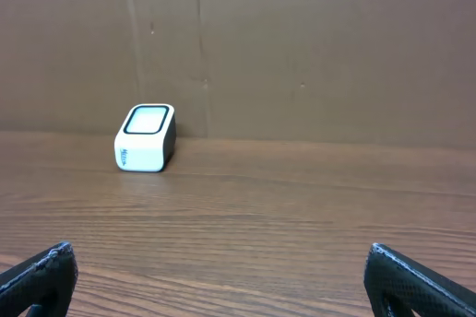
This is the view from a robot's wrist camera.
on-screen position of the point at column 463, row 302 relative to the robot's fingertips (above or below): Below
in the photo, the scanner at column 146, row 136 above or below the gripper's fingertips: Above
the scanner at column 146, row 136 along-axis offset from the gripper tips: 40.9 cm
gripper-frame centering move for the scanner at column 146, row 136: Left by 12.9 cm, then down by 12.3 cm
